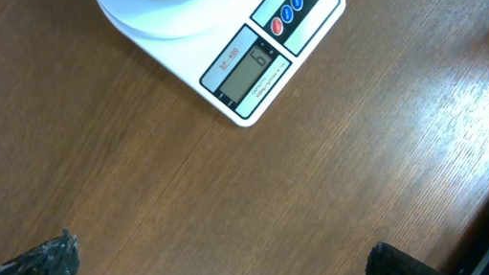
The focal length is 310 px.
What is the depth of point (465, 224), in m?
0.284
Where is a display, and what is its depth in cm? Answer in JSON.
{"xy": [255, 61], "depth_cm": 27.9}
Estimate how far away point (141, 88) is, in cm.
30.0
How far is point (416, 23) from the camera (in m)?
0.294
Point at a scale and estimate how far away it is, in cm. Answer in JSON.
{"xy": [232, 33], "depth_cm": 27.7}
